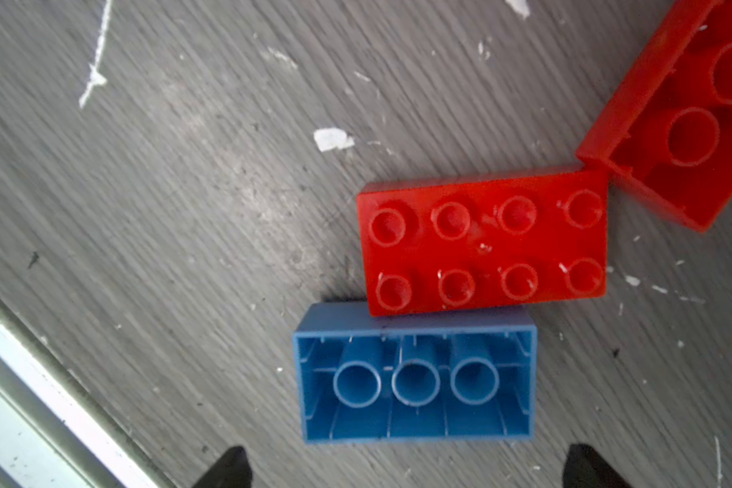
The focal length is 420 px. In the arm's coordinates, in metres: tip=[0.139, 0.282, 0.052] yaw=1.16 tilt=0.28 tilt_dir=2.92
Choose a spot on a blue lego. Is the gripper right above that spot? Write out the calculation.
Blue lego: pixel (414, 375)
Going straight down, the gripper lands at: (412, 410)
Error right in the image ~ 0.000 m
Error up in the image ~ 0.008 m
Image right, in the arm's axes = (cos(yaw), sin(yaw)) = (cos(1.16), sin(1.16)) = (0.399, 0.917)
Image up, in the arm's axes = (-sin(yaw), cos(yaw)) = (-0.917, 0.399)
Move = error right * image right + error up * image up = 0.000 * (0.399, 0.917) + 0.008 * (-0.917, 0.399) = (-0.007, 0.003) m
Target = tip + move = (0.139, 0.282) + (-0.007, 0.003) = (0.132, 0.285) m
Length of the move = sqrt((-0.007)**2 + 0.003**2) = 0.008 m
Lined up (within 0.02 m)? 0.008 < 0.02, so yes
